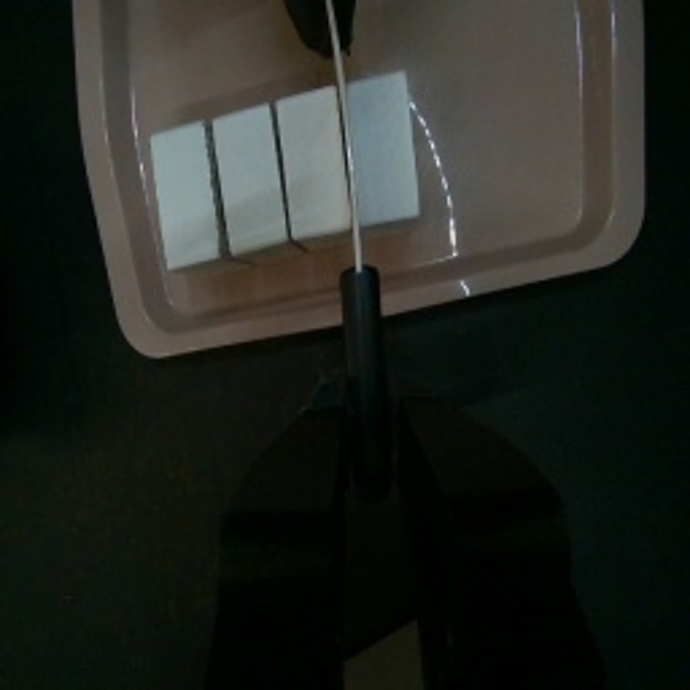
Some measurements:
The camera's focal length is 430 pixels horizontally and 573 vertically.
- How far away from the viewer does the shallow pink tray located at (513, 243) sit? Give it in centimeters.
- About 17.9 cm.
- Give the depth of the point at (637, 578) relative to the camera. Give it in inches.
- About 7.0 in.
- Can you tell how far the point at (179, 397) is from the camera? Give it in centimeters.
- About 20.0 cm.
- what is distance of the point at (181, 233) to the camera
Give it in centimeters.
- About 16.0 cm.
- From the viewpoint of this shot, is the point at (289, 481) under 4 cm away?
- No.
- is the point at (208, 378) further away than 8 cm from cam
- Yes.
